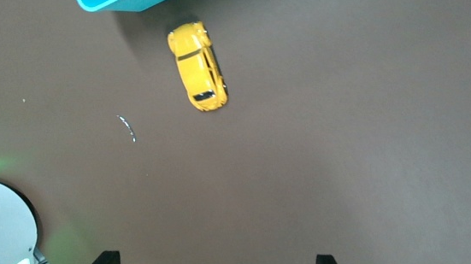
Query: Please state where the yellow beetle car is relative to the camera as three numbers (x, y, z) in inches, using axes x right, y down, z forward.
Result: (-2.2, -4.7, 15.1)
